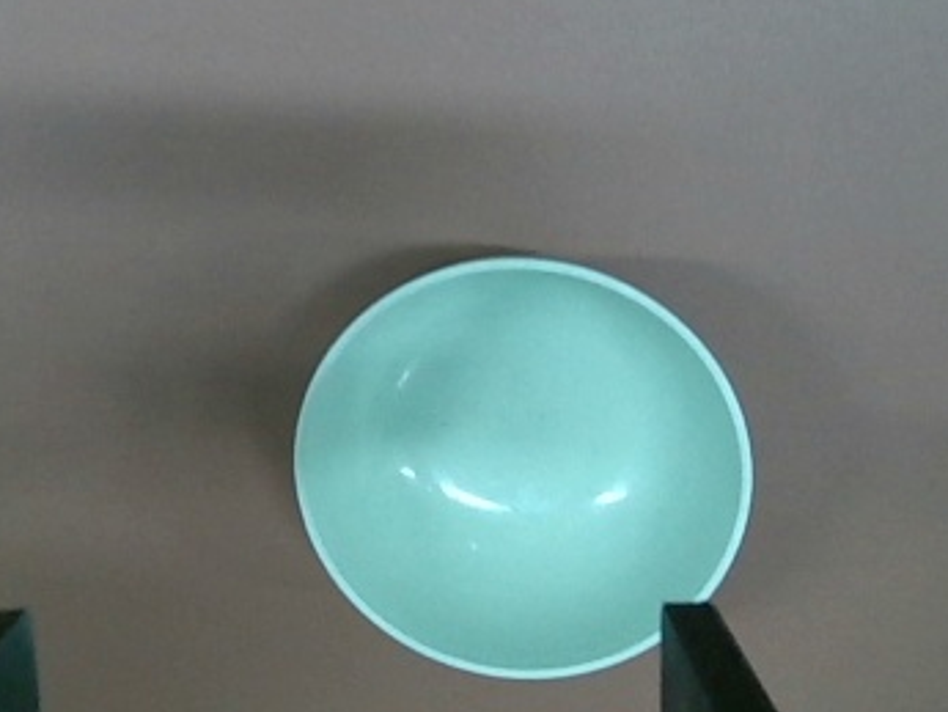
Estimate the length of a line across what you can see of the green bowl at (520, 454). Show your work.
Actual span ≈ 14.0 cm
Edges: (370, 618), (672, 317)
Apparent span = √((672 - 370)² + (618 - 317)²) = 426 px
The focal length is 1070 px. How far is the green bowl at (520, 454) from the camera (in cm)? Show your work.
Distance from the camera = focal length · actual span / apparent span = 1070 · 14.0 / 426 = 35.2 cm
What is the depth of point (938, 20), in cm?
31.8
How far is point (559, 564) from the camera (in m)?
0.357
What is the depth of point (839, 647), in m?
0.367
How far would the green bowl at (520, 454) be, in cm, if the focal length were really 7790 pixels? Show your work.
Distance from the camera = focal length · actual span / apparent span = 7790 · 14.0 / 426 = 256.0 cm
